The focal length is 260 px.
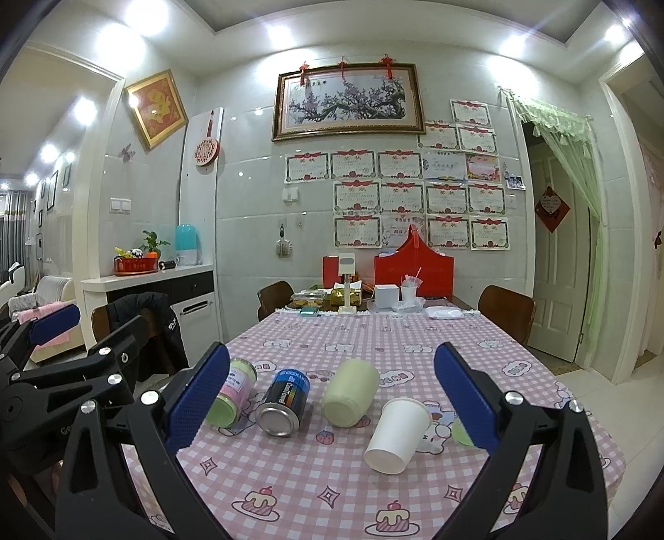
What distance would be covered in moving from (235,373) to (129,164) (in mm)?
1547

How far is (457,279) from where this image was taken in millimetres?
1383

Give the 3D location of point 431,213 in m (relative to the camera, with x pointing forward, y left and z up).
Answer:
(1.375, -0.583, 0.333)

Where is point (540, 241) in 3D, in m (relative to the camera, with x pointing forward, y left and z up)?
(1.774, -1.935, 0.270)

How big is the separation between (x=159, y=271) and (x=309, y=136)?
121.4 cm

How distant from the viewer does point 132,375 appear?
746 mm

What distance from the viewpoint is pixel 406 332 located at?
0.76 meters

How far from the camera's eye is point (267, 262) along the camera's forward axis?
5.199 feet

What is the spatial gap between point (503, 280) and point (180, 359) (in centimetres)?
183.7

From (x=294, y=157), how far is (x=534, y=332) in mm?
2557

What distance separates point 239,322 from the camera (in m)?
1.66

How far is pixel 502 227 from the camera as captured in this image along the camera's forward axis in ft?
4.25

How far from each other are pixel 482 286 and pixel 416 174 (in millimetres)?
774

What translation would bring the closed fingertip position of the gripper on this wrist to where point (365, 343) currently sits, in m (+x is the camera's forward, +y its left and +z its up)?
(0.554, -0.094, -0.161)

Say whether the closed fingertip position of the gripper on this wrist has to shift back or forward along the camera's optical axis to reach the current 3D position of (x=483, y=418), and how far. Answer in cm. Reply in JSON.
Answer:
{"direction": "back", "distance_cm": 6.3}

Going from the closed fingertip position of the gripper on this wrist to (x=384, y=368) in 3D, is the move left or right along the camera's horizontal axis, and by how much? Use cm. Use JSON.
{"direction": "right", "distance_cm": 11.7}

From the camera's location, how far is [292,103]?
4.709 feet

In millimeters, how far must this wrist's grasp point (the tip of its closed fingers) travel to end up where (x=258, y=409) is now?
258

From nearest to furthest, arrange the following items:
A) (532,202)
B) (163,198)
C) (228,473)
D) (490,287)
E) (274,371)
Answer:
(228,473) < (274,371) < (490,287) < (532,202) < (163,198)

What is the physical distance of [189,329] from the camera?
4.489ft

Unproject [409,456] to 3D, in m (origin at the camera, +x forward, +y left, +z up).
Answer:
(0.230, -0.091, -0.214)

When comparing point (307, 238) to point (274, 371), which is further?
point (307, 238)

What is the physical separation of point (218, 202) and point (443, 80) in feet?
5.80

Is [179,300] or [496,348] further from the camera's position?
[179,300]

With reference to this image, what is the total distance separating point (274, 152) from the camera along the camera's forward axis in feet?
4.95

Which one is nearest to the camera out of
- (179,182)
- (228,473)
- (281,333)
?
(228,473)

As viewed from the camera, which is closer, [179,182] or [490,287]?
[490,287]
